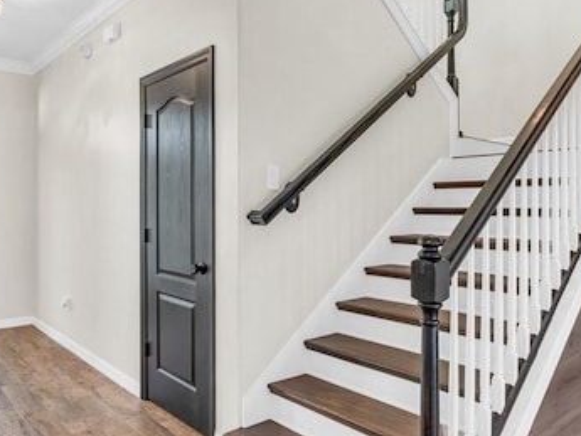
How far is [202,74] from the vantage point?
2730 millimetres

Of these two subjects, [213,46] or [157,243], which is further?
[157,243]

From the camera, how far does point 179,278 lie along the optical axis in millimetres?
2951

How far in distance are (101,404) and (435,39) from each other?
3.31 metres

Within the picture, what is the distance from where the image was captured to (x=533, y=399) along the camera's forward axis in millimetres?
1966

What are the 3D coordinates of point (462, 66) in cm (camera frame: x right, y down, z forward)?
(151, -135, 472)

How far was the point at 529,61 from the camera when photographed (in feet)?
14.8

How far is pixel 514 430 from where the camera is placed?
1896 mm

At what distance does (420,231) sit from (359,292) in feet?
2.05

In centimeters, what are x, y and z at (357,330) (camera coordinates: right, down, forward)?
(35, 60, 282)

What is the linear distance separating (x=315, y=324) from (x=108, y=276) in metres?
1.69

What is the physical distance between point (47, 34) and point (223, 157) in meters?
2.74

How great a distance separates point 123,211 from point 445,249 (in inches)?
97.5

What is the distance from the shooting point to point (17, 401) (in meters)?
3.17

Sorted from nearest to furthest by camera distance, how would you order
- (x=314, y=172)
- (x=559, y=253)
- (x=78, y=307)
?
(x=559, y=253) < (x=314, y=172) < (x=78, y=307)

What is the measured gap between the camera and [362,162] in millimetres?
3153

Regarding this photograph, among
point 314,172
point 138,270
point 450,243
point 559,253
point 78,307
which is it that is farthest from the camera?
point 78,307

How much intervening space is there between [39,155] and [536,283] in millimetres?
4635

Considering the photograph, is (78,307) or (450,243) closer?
(450,243)

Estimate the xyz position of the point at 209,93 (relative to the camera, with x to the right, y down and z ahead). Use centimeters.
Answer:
(-43, -65, 267)

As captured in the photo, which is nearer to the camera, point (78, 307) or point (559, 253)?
point (559, 253)

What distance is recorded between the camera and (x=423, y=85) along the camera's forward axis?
3622 mm

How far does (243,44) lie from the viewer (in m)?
2.52
